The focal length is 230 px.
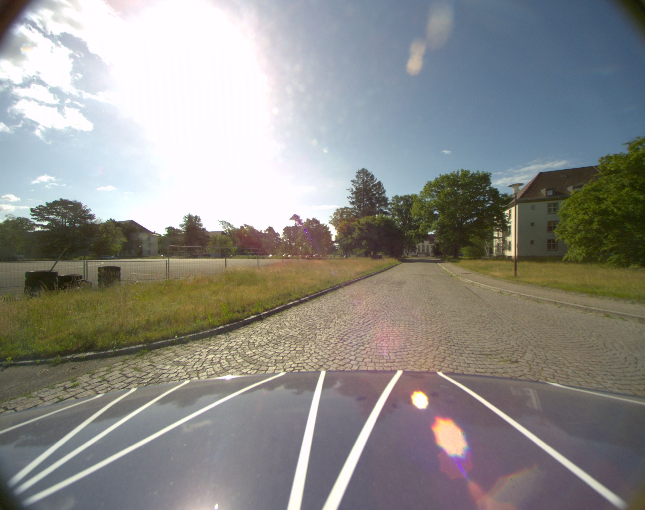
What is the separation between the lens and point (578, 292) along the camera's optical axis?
8.45 m

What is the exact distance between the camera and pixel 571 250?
1779cm

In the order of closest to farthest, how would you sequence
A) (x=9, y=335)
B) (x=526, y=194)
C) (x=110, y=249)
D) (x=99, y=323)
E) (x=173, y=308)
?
(x=9, y=335) → (x=99, y=323) → (x=173, y=308) → (x=526, y=194) → (x=110, y=249)

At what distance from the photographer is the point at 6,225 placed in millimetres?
60100

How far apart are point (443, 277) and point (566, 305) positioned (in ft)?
34.0

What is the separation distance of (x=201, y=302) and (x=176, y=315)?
1.59m

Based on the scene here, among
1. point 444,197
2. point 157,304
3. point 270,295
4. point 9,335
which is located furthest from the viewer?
point 444,197

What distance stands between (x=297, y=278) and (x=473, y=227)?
44.1 meters

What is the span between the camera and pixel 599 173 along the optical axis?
17.7 meters

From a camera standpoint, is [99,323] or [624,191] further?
[624,191]

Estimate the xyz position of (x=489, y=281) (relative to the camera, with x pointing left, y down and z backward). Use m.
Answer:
(-10.24, 1.44, -13.98)

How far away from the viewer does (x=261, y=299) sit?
298 inches

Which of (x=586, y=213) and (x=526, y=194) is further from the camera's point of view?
(x=526, y=194)

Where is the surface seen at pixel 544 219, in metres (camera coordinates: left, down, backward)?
(-42.83, -7.47, -43.92)

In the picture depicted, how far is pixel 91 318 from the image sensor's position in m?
5.50

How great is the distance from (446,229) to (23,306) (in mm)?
49092

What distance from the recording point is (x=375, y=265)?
26018 millimetres

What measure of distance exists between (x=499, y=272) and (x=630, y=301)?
359 inches

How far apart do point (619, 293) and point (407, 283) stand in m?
7.49

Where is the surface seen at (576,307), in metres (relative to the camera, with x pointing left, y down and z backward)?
(-7.84, 1.56, -7.01)

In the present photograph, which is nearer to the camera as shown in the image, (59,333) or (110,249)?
(59,333)

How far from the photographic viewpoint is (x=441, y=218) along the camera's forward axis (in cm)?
4035

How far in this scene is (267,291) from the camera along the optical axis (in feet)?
29.0
